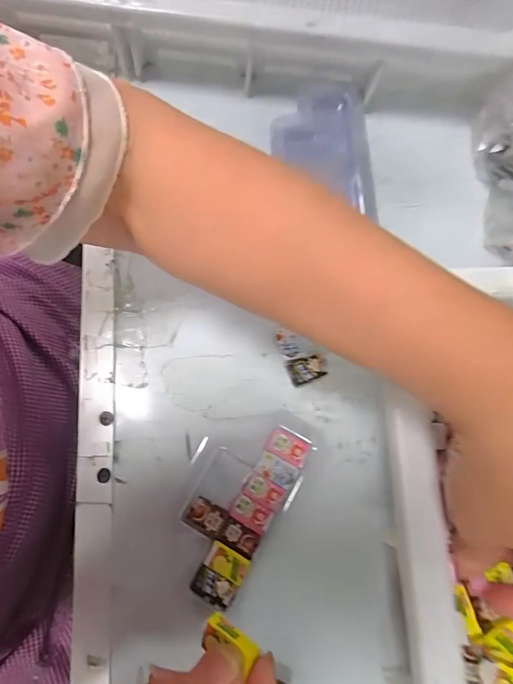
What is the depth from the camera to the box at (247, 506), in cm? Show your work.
Edges: (284, 426), (191, 591)
Physical span across the line of sight ≈ 12.6 cm
Span in pixels = √((284 − 191)² + (591 − 426)²) = 189 px
Focal length ≈ 410 px
Depth = focal length × physical span ÷ span in pixels = 410 × 12.6 ÷ 189 = 27.3 cm
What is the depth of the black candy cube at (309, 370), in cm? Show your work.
Edges: (287, 373), (325, 361)
Physical span across the line of sight ≈ 2.9 cm
Span in pixels = √((325 − 287)² + (373 − 361)²) = 40 px
Depth = focal length × physical span ÷ span in pixels = 410 × 2.9 ÷ 40 = 29.7 cm
